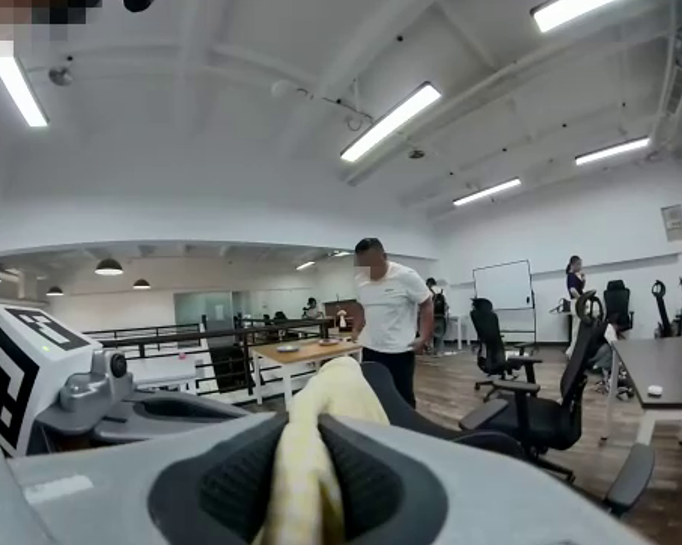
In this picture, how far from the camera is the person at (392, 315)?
161 cm.
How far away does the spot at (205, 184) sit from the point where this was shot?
291 cm.
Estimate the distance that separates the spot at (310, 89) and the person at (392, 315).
286 cm.
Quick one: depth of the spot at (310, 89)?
253 cm.
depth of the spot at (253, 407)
248 cm.
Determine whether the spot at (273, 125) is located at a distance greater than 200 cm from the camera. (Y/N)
Y.
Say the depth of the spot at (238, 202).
317 cm.
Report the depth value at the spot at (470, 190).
513 cm.
